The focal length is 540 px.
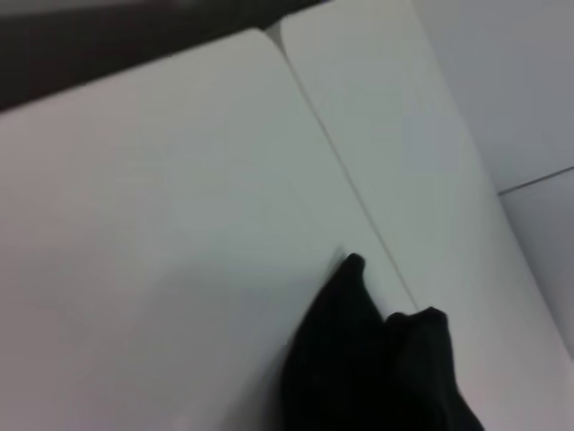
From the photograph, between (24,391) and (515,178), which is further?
(515,178)

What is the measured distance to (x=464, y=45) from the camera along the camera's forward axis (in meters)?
0.84

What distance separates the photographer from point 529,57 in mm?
816

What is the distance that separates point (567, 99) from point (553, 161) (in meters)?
0.10

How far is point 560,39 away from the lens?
0.80 meters

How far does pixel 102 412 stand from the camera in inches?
6.44

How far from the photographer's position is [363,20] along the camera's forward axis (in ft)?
1.90

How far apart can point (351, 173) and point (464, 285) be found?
231 millimetres

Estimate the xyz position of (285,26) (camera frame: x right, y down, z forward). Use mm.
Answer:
(3, -137, 390)

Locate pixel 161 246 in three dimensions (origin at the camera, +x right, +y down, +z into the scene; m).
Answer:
(-0.045, 0.010, 0.208)

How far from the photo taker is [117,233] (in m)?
0.19

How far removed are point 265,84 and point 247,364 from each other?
0.17 meters

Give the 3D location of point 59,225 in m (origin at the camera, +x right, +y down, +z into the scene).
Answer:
(-0.069, 0.002, 0.173)

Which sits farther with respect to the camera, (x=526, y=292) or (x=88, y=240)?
(x=526, y=292)

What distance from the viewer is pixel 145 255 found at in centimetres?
19.9

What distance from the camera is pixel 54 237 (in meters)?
0.17

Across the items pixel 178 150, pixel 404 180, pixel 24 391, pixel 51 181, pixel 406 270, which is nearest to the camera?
pixel 24 391

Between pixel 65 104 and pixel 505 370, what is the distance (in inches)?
20.93

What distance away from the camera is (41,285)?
0.528 ft

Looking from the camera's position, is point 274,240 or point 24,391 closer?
point 24,391

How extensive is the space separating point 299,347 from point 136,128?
0.12 metres

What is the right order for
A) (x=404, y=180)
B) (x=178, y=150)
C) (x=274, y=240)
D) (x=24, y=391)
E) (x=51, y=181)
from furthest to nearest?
(x=404, y=180)
(x=274, y=240)
(x=178, y=150)
(x=51, y=181)
(x=24, y=391)

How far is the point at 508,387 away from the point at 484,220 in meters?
0.26
